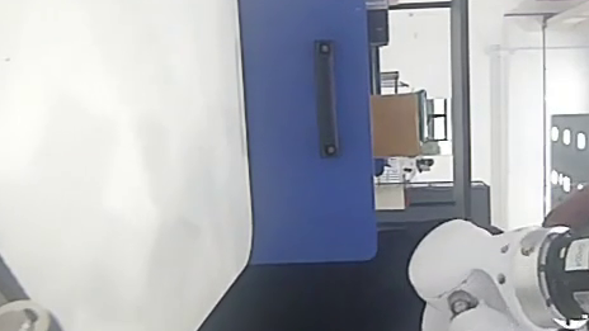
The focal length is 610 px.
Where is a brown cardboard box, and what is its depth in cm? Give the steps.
Pixel: (394, 117)
Opposite edges: (394, 94), (396, 155)
Size in pixels = sqrt((396 - 394)**2 + (155 - 94)**2) = 61 px
True size ~ 8.1 cm
Distance = focal length * true size / size in pixels = 610 * 8.1 / 61 = 81.0 cm
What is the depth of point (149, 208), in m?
0.436
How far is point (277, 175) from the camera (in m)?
0.737
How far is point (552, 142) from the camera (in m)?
7.714
